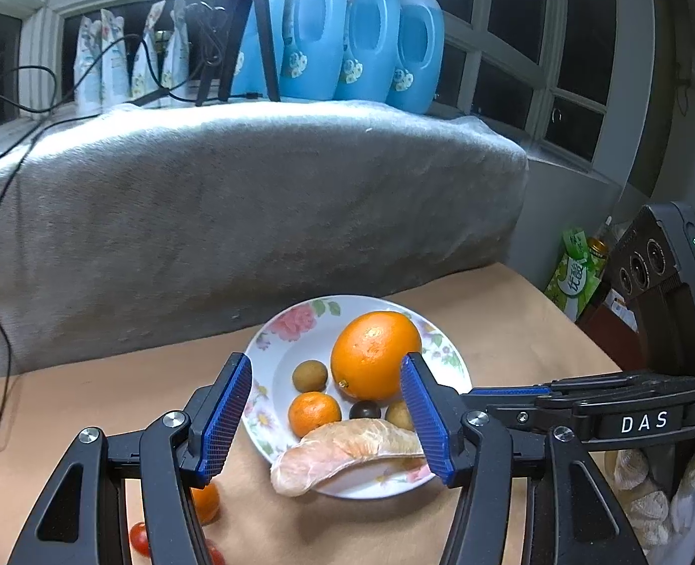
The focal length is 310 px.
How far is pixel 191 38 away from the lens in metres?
0.43

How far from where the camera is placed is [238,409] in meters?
0.10

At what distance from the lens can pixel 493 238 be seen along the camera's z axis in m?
0.38

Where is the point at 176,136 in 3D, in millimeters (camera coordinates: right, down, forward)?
(-104, -90, 153)

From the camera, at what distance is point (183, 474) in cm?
5.8

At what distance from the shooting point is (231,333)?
0.893 feet

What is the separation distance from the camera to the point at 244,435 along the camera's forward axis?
0.652ft

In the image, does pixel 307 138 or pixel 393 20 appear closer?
pixel 307 138

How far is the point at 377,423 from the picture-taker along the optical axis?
0.19m

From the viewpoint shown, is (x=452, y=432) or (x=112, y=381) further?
(x=112, y=381)

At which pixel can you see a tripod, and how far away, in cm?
[236,32], 24.4 cm

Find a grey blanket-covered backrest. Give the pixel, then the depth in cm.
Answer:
(232, 206), 20.1 cm

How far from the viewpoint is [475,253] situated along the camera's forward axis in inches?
15.23

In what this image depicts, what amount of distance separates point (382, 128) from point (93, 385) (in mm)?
327

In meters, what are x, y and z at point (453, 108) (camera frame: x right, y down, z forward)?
(0.493, -0.777, 1.176)

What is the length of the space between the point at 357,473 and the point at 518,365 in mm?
213

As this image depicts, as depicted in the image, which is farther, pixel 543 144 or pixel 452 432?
pixel 543 144

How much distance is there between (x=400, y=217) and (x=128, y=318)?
261 millimetres

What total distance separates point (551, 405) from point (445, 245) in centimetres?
26.4
